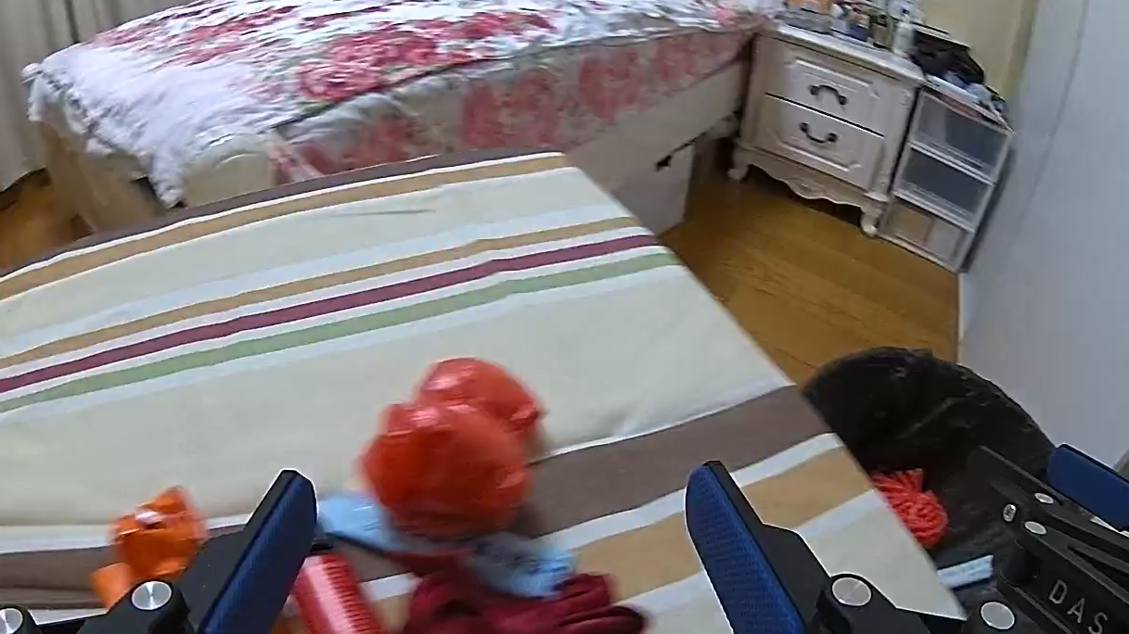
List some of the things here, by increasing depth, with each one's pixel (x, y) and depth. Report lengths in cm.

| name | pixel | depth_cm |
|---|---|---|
| orange plastic object | [160, 538] | 13.1 |
| orange plastic object | [110, 583] | 14.0 |
| orange plastic object | [439, 469] | 15.4 |
| orange plastic object | [485, 386] | 19.7 |
| red string bundle | [924, 515] | 32.5 |
| white nightstand | [827, 117] | 142.5 |

